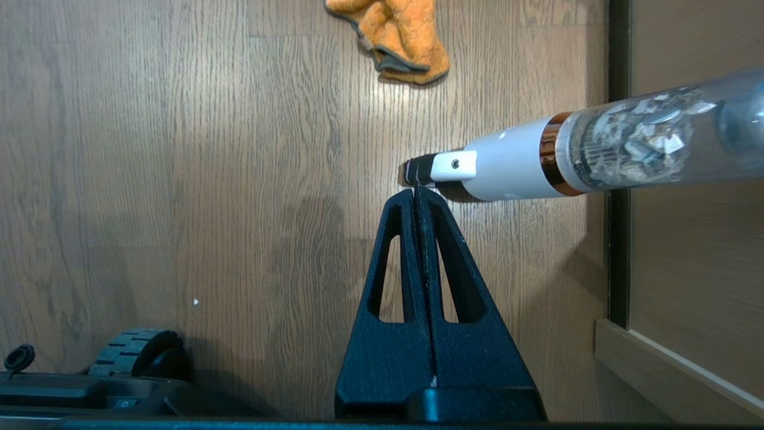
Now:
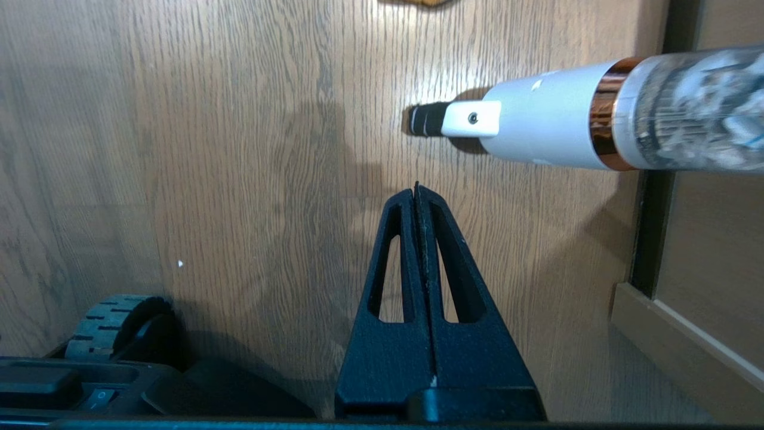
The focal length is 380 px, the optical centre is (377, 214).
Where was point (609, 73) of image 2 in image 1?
[550, 122]
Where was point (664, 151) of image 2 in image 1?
[593, 174]
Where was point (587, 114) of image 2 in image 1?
[538, 153]
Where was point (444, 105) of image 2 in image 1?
[432, 156]
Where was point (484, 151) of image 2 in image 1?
[468, 196]
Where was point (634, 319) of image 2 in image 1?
[615, 351]
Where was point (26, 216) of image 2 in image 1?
[62, 257]
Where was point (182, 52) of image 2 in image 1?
[217, 119]
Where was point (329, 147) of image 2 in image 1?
[335, 196]
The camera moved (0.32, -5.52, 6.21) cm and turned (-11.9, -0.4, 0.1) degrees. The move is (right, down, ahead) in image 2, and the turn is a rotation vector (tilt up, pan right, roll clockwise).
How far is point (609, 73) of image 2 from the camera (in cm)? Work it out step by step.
Same point in image 1: (550, 122)
Lens distortion: small
Corrected for the turn = (550, 122) rotated by (11.9, 0.4, -0.1) degrees = (566, 32)
Shift in x = 566 - 609 = -43 px
Pixels from centre = 566 - 377 = 189 px
Depth = (focal length × move right - pixels from centre × move ahead) / shift = (380 × 0.32 - 189 × 6.21) / (-43) = (121.6 - 1173.69) / (-43) = -1052.09 / (-43) = 24.5 cm
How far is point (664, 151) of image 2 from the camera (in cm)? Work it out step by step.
Same point in image 1: (593, 174)
Lens distortion: too large to triangulate
Depth ≈ 21.8 cm
